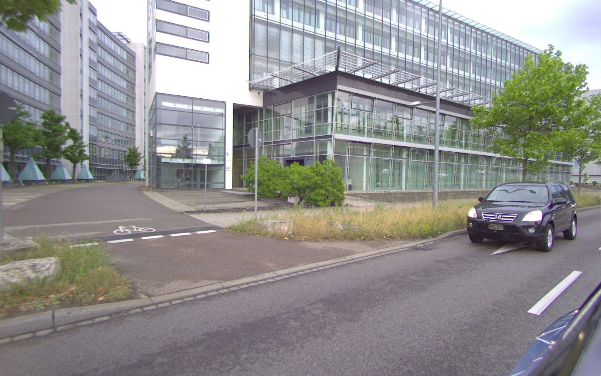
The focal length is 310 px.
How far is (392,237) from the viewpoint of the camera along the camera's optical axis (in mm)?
8721

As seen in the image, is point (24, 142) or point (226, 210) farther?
point (24, 142)

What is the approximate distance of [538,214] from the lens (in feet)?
24.2

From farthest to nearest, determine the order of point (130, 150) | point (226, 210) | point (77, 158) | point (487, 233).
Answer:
point (130, 150) > point (77, 158) > point (226, 210) > point (487, 233)

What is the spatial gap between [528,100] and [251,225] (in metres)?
18.4

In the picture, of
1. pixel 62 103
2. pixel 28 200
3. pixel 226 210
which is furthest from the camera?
pixel 62 103

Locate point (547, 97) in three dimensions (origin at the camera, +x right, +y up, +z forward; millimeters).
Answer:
(13785, 4589, 17078)

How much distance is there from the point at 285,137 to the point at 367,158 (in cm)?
1030

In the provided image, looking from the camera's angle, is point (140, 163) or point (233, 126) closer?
point (233, 126)

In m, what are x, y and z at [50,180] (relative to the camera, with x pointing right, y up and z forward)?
(-33.15, 0.55, 41.96)

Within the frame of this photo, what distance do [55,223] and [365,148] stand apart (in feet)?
72.0

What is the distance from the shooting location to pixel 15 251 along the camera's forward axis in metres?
5.07

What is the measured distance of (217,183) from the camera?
2747 cm

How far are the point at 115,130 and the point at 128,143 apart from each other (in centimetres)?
627

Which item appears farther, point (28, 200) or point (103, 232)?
point (28, 200)

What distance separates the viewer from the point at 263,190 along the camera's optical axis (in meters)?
18.6

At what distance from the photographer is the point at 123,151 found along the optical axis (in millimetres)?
76846

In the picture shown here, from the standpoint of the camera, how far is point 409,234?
8.97 meters

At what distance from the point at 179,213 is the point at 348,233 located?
6.97 metres

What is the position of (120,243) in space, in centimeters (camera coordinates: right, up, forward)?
(-392, -126, 694)

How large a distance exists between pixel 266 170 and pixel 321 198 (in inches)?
190

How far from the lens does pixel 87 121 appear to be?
57617 millimetres

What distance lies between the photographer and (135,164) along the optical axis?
71869 millimetres
